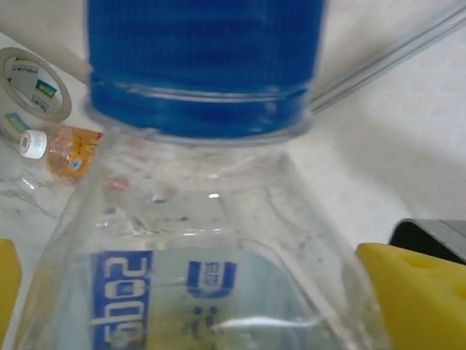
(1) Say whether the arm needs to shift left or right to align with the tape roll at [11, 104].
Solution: Left.
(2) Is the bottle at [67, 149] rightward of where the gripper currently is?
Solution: No.
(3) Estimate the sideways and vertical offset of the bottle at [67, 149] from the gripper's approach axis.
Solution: Left 12.8cm; down 12.7cm.
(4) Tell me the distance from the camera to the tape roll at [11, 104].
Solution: 37.7cm.
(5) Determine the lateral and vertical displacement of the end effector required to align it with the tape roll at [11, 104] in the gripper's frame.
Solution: Left 18.1cm; down 7.6cm.
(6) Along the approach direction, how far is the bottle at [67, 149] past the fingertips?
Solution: 27.3cm.
